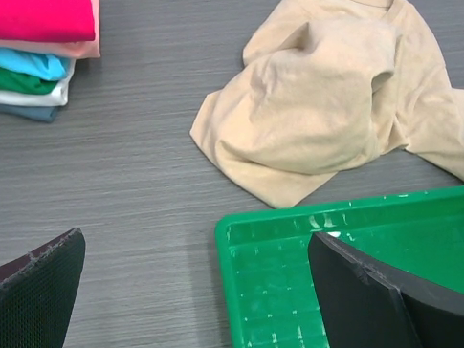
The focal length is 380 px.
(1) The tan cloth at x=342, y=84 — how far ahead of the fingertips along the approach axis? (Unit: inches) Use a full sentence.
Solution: The approach-axis offset between the TCP and the tan cloth is 11.2 inches.
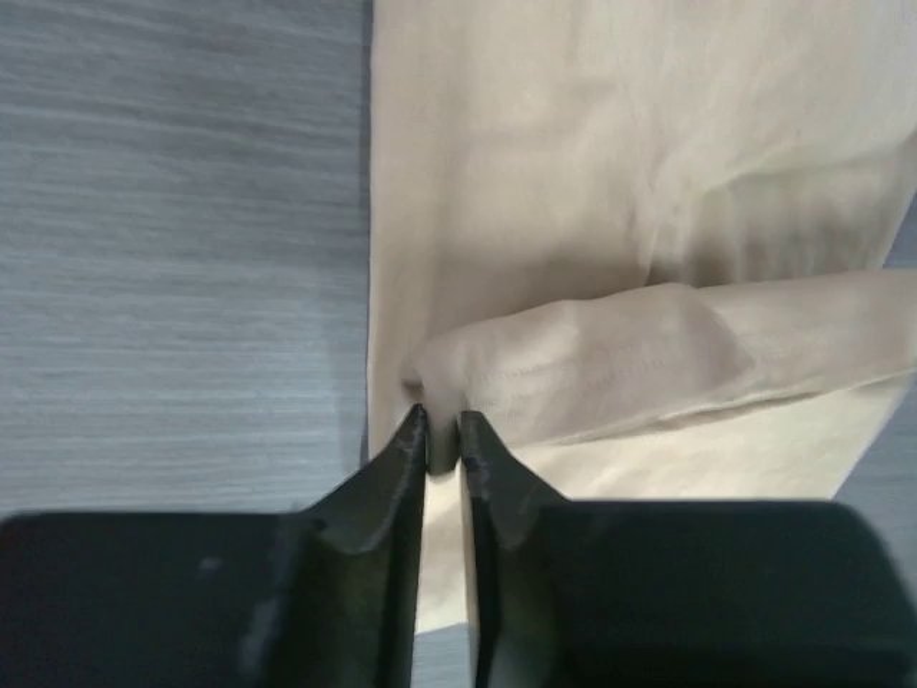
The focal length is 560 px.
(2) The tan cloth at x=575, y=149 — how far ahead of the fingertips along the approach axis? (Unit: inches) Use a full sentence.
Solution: The approach-axis offset between the TCP and the tan cloth is 3.5 inches.
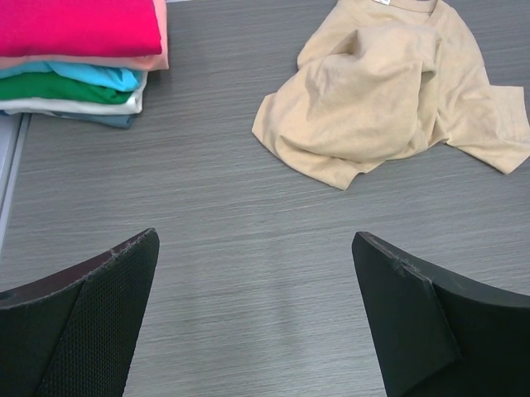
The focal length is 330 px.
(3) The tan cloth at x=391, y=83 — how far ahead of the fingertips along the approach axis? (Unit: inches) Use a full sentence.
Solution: The approach-axis offset between the TCP and the tan cloth is 11.1 inches.
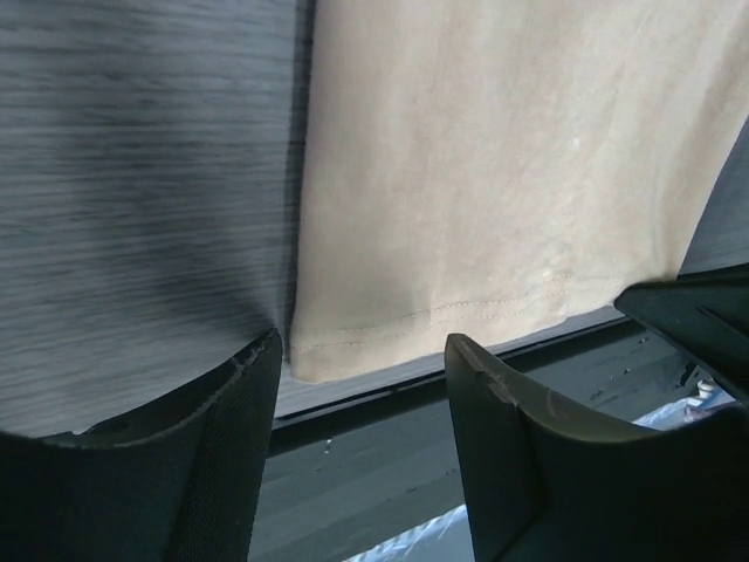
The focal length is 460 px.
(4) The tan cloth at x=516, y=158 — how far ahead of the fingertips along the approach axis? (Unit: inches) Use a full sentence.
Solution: The approach-axis offset between the TCP and the tan cloth is 2.1 inches.
